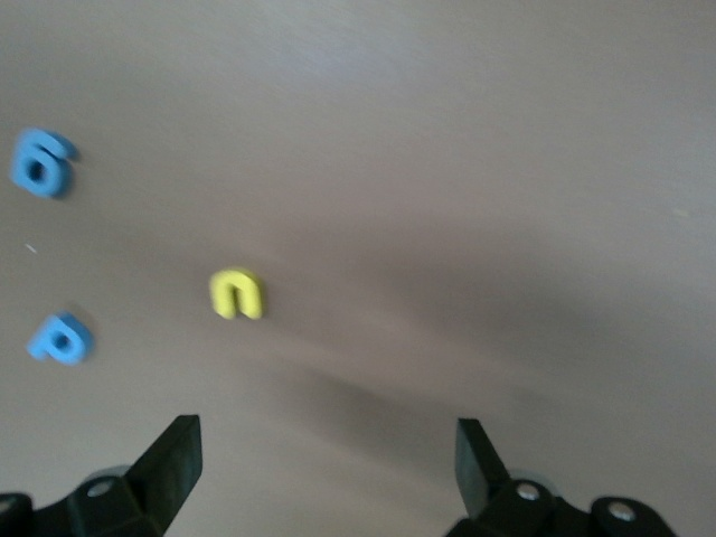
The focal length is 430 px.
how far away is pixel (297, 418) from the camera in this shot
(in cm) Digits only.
24.6
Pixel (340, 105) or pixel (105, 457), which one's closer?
pixel (340, 105)
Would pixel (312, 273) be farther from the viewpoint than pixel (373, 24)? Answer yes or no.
Yes.
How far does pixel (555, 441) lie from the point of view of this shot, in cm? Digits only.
23.1
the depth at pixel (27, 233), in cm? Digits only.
23.5
